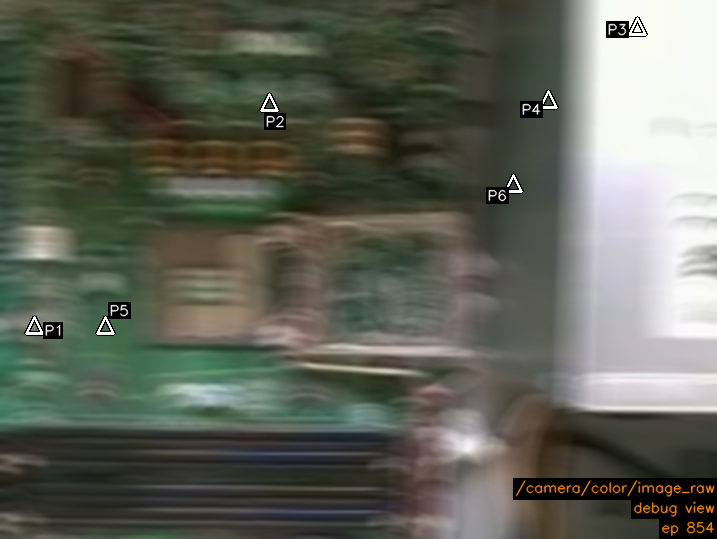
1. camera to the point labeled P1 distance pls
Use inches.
13.8 inches
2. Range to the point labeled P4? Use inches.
9.8 inches
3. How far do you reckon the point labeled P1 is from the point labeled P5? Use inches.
1.0 inches
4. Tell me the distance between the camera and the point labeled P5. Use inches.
13.8 inches
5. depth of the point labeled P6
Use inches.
11.6 inches
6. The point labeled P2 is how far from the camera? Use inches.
13.9 inches
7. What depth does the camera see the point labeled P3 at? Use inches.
8.5 inches
